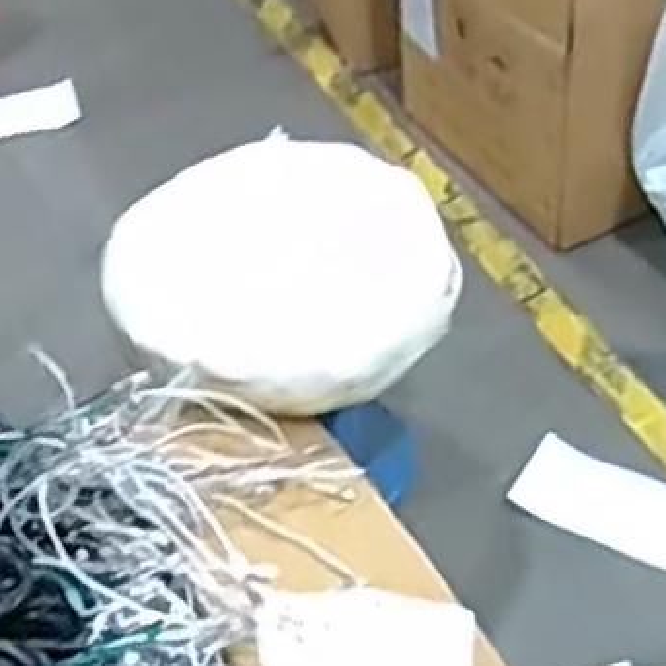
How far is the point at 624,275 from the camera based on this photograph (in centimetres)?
149.6

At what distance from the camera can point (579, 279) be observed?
1.496 m

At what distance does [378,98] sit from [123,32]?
460 mm

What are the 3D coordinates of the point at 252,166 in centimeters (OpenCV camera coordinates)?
(-7.1, -14.7, 116.1)

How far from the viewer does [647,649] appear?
106.6 cm

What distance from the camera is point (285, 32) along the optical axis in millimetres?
1922

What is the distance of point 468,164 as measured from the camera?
154.8cm

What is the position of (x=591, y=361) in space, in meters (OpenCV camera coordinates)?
(0.276, 0.030, 1.347)

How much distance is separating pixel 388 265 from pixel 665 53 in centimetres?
41.5

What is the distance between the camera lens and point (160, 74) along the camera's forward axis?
1907 mm

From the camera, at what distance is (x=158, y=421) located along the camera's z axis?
37.80 inches

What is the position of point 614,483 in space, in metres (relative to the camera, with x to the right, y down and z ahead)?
(0.273, 0.147, 1.214)

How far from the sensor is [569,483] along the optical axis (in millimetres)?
1211

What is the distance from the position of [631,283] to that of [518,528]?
43.3 centimetres

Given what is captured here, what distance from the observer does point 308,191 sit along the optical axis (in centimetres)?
112.2

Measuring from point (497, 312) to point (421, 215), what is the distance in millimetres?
343

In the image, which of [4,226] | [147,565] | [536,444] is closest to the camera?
[147,565]

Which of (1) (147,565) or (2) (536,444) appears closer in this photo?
(1) (147,565)

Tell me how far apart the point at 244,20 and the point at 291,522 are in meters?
1.174

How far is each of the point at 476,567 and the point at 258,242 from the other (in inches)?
14.11

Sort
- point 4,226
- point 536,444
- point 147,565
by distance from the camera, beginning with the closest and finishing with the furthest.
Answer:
point 147,565
point 536,444
point 4,226
